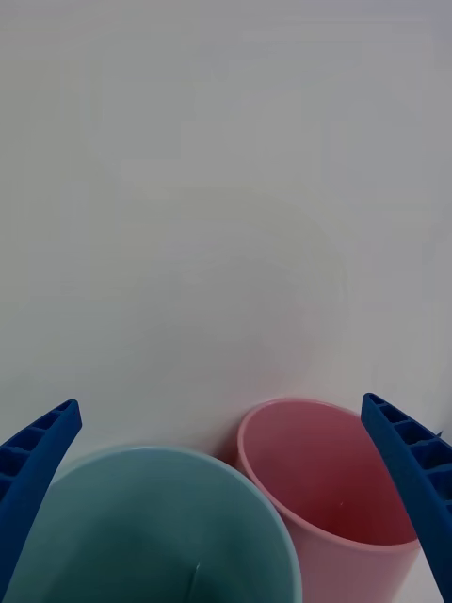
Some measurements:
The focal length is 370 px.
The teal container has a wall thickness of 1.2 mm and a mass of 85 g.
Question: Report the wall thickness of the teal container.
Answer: The teal container's wall is 1.2 mm thick.

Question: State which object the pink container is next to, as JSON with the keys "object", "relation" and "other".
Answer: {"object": "pink container", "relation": "next to", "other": "teal container"}

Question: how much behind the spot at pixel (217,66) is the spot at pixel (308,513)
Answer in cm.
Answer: approximately 17.5 cm

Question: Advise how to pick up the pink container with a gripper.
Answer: Put one finger inside the opening and one outside, then pinch the rim gently and lift straight up.

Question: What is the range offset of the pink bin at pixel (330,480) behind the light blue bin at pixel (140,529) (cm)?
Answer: approximately 9.9 cm

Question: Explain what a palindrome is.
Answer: A palindrome is a word or phrase that reads the same forwards and backwards, such as "level".

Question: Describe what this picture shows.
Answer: Two round open containers, one teal and one pink, stand side by side in front of a plain pale surface, with blue gripper fingers at the left and right edges.

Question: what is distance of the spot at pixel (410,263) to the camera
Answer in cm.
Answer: approximately 40.8 cm

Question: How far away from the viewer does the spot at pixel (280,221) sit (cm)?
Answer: approximately 27.5 cm

